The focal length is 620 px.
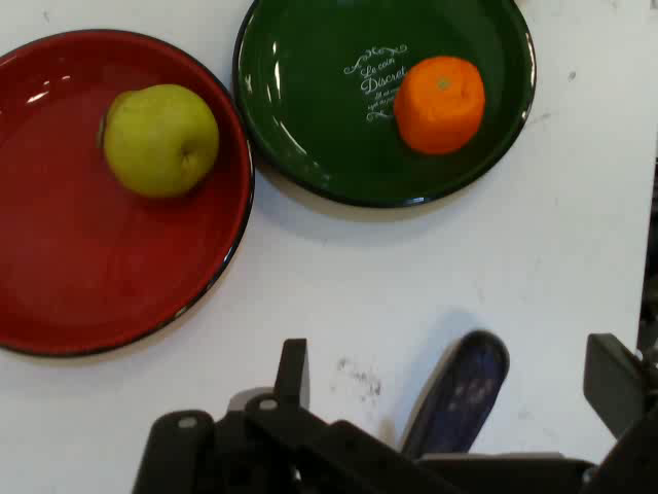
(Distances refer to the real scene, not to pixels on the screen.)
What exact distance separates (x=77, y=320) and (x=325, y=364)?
0.178m

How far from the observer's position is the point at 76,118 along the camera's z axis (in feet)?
1.614

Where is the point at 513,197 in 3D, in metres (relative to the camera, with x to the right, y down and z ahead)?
(0.139, -0.037, 0.471)

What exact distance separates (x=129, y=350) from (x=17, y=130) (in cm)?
19.8

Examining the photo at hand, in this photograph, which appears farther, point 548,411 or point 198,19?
point 198,19

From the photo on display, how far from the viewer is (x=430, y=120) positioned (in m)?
0.439

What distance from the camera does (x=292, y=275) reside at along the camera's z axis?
45.5 centimetres

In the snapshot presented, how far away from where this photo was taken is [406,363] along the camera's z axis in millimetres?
435

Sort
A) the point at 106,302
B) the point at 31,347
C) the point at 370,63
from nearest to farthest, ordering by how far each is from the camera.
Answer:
the point at 31,347
the point at 106,302
the point at 370,63

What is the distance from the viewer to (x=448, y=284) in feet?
1.482

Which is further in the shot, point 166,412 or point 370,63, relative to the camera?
point 370,63

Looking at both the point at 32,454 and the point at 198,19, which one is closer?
the point at 32,454

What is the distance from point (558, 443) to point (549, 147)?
21.7 centimetres

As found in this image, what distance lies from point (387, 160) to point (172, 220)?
169 mm

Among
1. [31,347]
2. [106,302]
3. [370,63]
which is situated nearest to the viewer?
[31,347]

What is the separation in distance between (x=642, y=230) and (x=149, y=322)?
1.175ft

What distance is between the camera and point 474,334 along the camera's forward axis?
425mm

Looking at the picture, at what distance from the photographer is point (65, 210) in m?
0.470

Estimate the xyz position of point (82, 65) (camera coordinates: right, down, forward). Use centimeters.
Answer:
(-19.3, -14.2, 49.2)

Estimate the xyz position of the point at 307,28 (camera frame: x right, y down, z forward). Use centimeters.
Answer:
(-1.8, -17.7, 50.7)

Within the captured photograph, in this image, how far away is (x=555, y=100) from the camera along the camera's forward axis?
493 mm

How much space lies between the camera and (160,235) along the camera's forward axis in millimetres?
465

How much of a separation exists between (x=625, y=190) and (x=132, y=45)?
390 millimetres
